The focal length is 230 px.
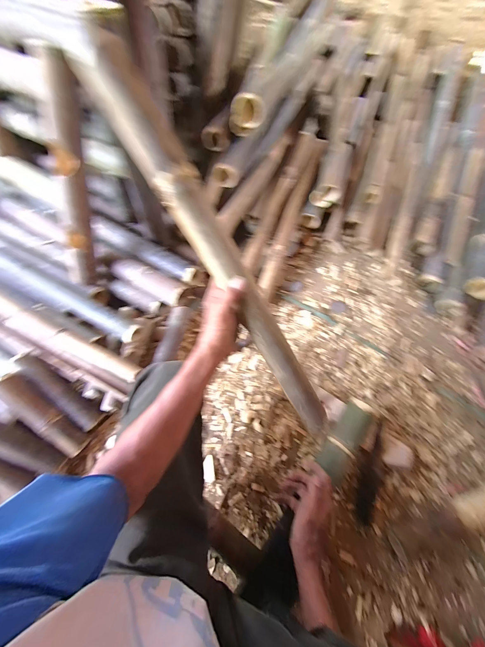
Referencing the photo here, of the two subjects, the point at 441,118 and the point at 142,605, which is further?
the point at 441,118

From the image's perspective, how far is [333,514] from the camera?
574 mm

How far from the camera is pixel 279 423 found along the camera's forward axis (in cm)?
64.6

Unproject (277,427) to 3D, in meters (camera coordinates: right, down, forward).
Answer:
(0.098, 0.288, 0.642)

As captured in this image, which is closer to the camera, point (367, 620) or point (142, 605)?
point (142, 605)

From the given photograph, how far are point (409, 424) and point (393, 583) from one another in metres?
0.351

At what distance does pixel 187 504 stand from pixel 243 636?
16.1 centimetres

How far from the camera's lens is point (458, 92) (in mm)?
1171

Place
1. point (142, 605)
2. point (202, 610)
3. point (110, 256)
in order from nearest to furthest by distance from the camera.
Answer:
point (142, 605) < point (202, 610) < point (110, 256)

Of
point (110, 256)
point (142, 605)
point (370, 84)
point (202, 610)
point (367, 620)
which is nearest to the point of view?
point (142, 605)

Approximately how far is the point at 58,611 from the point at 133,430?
18.6 cm

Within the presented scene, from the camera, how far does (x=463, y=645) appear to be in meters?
0.484

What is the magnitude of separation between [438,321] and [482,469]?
421mm

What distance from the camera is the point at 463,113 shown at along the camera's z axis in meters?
1.098

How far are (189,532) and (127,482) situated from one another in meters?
0.153

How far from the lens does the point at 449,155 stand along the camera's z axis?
3.158 ft

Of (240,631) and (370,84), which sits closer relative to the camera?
(240,631)

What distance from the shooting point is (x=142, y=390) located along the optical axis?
0.464 metres

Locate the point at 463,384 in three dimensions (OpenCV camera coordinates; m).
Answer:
(0.648, 0.179, 0.680)

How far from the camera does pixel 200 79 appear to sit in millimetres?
796

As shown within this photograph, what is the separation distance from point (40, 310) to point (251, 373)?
65.4cm

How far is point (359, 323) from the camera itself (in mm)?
781

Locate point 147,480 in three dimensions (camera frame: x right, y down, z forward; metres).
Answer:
(-0.133, 0.220, 0.326)
